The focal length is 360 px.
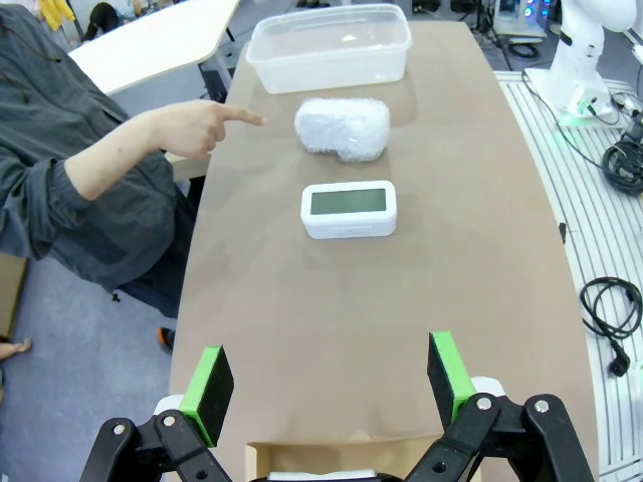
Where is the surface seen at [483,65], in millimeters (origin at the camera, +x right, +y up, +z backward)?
(355, 406, -696)

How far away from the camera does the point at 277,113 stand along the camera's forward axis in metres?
0.703

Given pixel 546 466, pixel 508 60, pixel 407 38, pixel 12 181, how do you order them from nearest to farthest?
pixel 546 466, pixel 12 181, pixel 407 38, pixel 508 60

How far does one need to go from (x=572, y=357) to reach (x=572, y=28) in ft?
2.340

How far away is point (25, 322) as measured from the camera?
1.643 meters

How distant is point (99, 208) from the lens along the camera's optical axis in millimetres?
552

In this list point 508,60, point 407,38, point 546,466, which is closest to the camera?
point 546,466

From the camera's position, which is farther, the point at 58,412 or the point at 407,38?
the point at 58,412

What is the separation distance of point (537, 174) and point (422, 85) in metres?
0.296

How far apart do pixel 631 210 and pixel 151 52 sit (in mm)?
1482

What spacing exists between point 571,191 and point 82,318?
2.093 metres

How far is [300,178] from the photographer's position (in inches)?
24.10

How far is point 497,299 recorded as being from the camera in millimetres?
465

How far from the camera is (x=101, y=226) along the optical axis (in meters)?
0.567

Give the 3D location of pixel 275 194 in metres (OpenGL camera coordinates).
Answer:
(-0.083, 0.089, -0.605)

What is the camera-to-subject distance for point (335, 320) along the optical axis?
19.23 inches

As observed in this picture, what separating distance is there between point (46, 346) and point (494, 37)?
11.194 ft

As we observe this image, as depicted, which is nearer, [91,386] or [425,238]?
[425,238]

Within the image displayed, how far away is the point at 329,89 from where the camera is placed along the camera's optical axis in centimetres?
71.3

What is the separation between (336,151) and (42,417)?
6.557 feet

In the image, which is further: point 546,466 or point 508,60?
point 508,60

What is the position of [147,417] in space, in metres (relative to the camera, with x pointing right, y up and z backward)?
(-0.765, -0.731, -1.324)

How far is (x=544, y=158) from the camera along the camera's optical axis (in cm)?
72.1
